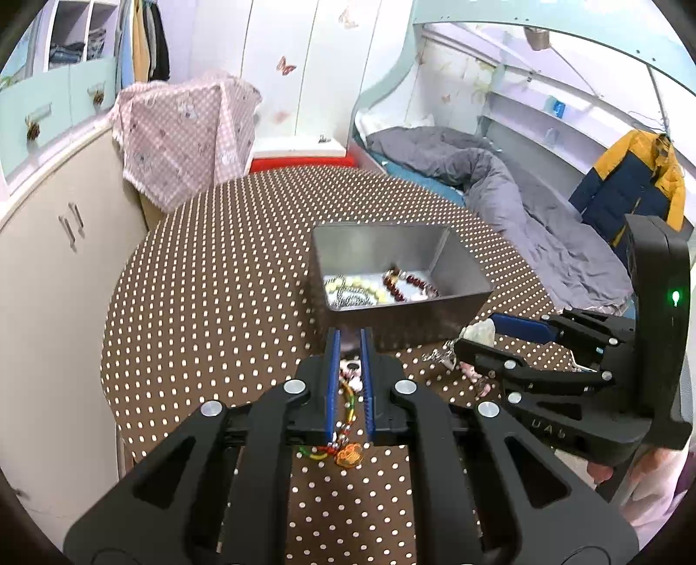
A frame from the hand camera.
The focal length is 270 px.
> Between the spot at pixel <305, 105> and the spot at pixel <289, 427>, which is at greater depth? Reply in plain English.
The spot at pixel <305, 105>, by depth.
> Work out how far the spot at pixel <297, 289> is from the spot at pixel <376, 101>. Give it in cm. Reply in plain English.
Around 177.5 cm, point to point.
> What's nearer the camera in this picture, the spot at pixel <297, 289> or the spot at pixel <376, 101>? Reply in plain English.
The spot at pixel <297, 289>, by the look of it.
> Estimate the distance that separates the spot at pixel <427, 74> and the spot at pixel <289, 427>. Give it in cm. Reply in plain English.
Close to 213.3 cm.
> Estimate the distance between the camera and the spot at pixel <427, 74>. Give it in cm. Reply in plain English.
Roughly 151.4 cm.
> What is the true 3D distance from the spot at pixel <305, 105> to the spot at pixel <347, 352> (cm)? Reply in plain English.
It's about 173.7 cm.
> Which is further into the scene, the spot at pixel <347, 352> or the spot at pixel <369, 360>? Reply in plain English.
The spot at pixel <347, 352> is farther.
